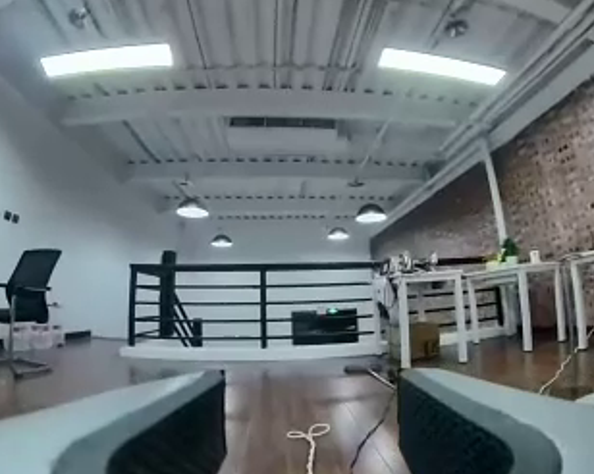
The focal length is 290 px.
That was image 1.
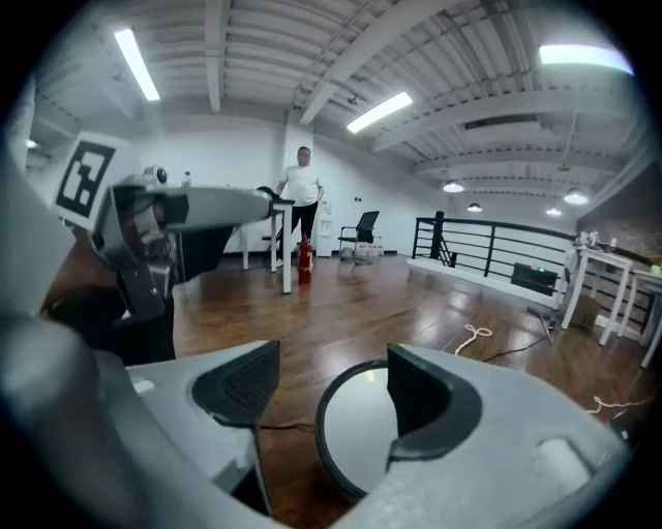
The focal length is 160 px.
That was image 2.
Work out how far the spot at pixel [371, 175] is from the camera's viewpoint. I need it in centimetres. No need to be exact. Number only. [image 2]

345

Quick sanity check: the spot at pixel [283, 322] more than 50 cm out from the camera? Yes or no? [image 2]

yes

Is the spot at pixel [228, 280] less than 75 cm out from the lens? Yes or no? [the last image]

no

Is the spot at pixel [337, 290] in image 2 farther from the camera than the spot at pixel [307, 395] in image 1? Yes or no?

no

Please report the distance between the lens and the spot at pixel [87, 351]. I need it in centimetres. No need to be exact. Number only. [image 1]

261

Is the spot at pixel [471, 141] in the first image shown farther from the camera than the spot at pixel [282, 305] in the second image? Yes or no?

yes

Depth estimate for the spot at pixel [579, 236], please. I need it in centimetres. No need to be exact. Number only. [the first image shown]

206

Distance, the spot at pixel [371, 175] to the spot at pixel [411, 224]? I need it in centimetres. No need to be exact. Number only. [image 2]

207

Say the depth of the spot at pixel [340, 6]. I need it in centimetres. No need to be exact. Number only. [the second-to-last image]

206

